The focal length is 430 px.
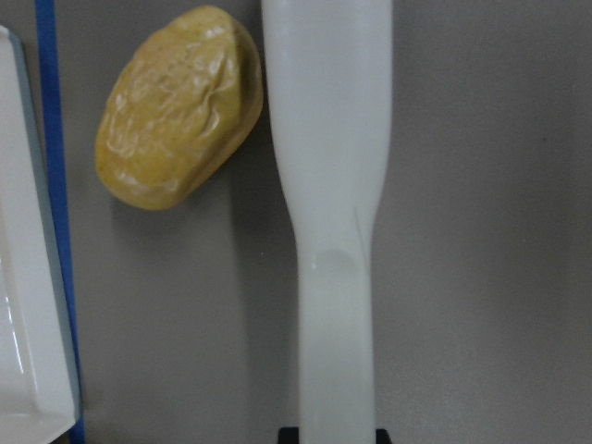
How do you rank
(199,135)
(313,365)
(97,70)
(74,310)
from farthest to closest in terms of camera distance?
(74,310) → (97,70) → (199,135) → (313,365)

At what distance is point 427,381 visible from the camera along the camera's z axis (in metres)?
0.248

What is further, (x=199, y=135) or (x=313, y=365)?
(x=199, y=135)

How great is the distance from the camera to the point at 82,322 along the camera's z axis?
0.815 feet

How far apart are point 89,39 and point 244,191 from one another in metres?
0.112

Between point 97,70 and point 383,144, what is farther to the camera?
point 97,70

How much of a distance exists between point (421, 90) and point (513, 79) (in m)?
0.047

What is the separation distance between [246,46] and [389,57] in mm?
83

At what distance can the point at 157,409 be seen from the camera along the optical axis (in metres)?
0.256

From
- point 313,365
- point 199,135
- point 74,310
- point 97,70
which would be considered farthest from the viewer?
point 74,310

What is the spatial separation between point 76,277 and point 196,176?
0.112m

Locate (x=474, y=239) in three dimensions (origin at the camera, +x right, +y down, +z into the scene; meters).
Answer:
(0.096, 0.010, 0.232)

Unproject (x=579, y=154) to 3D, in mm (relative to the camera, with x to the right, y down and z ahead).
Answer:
(147, -35, 222)

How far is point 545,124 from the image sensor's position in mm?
220

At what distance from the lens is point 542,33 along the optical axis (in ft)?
0.697

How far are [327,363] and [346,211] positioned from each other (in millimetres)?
42

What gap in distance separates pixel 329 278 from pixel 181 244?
141 mm

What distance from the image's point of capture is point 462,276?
0.773 ft

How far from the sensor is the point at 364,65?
11.3 centimetres

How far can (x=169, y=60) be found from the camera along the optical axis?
6.89 inches

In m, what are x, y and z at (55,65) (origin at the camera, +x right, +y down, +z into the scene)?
(-0.126, -0.082, 0.224)

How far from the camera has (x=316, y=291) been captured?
0.383 ft

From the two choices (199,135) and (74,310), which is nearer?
(199,135)
